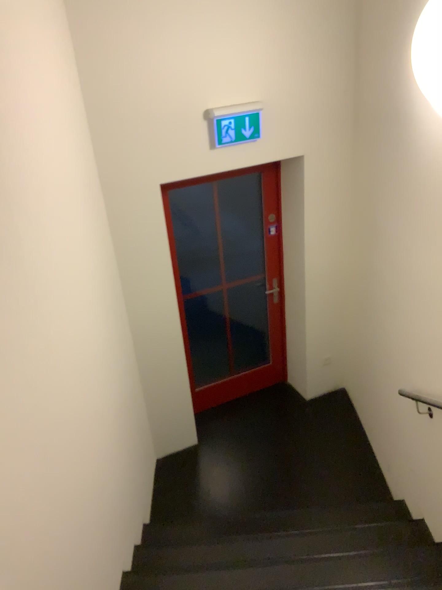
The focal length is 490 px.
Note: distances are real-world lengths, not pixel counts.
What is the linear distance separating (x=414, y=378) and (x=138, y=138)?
2040 mm

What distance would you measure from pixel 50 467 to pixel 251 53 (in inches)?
97.4

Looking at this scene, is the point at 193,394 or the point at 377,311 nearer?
the point at 377,311

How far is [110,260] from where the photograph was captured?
2.96 metres

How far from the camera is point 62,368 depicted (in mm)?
1886

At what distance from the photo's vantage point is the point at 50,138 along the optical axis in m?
2.01

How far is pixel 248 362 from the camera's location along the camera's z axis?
15.2ft

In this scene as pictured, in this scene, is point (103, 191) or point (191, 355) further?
point (191, 355)

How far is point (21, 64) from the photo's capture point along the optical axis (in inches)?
67.9

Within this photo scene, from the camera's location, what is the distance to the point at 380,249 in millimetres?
3051

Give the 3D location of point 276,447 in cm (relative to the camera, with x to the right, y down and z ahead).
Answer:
(44, 123, 384)

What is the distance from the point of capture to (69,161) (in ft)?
7.43

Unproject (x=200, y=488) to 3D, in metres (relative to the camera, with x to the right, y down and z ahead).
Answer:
(-0.14, 1.43, 3.54)

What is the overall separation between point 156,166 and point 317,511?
235 cm

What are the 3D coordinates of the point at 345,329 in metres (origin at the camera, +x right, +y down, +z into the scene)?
(1.02, 0.33, 4.02)

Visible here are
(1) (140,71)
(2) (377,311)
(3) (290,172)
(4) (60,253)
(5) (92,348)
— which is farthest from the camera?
(3) (290,172)

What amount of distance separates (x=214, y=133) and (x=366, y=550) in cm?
247

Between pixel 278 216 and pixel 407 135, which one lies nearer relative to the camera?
pixel 407 135

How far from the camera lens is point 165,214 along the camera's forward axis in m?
3.11

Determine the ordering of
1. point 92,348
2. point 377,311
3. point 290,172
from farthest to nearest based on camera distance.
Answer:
point 290,172 → point 377,311 → point 92,348

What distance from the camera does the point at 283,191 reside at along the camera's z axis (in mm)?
3549

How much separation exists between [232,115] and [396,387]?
6.27ft

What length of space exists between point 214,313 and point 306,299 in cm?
81
